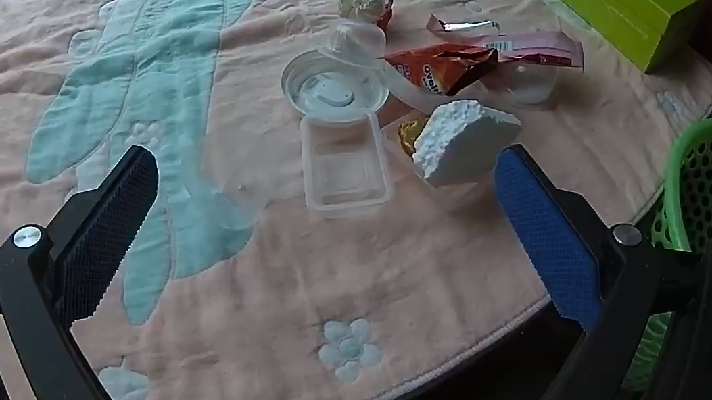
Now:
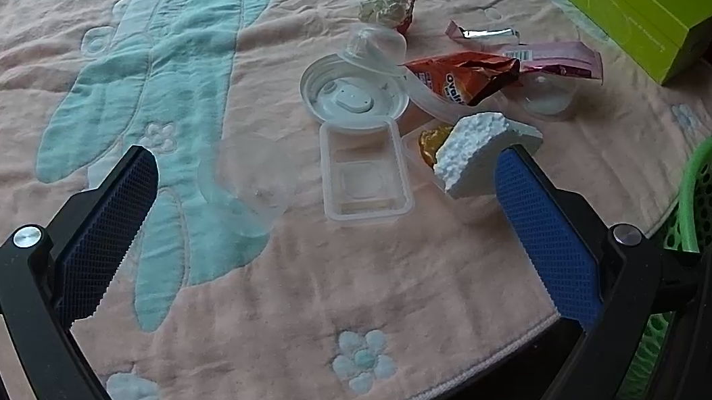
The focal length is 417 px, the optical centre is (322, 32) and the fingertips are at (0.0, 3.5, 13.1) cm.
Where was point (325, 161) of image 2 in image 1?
[306, 154]
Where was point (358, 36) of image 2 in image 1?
[337, 32]
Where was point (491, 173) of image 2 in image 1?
[478, 167]
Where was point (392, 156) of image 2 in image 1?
[372, 147]
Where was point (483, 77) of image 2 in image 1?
[459, 66]
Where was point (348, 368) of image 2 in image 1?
[334, 357]
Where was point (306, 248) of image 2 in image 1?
[290, 239]
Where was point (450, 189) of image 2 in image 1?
[429, 177]
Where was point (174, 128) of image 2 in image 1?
[160, 126]
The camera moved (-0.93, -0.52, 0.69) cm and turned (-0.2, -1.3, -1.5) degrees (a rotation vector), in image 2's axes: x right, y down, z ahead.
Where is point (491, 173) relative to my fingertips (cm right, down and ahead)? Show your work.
In image 1: (478, 167)
Lens distortion: too large to triangulate
Depth ≈ 24.7 cm
Right of the camera ≈ 11.2 cm
Down from the camera ≈ 9.3 cm
From the fingertips = (right, down, depth) − fingertips = (11.2, 9.3, 24.7) − (0.0, 3.5, 13.1) = (11.2, 5.8, 11.6) cm
Between the fingers? no
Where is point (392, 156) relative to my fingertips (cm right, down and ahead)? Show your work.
In image 1: (372, 147)
Lens distortion: too large to triangulate
Depth ≈ 32.1 cm
Right of the camera ≈ 5.7 cm
Down from the camera ≈ 9.9 cm
From the fingertips = (right, down, depth) − fingertips = (5.7, 9.9, 32.1) − (0.0, 3.5, 13.1) = (5.7, 6.4, 19.0) cm
Between the fingers? no
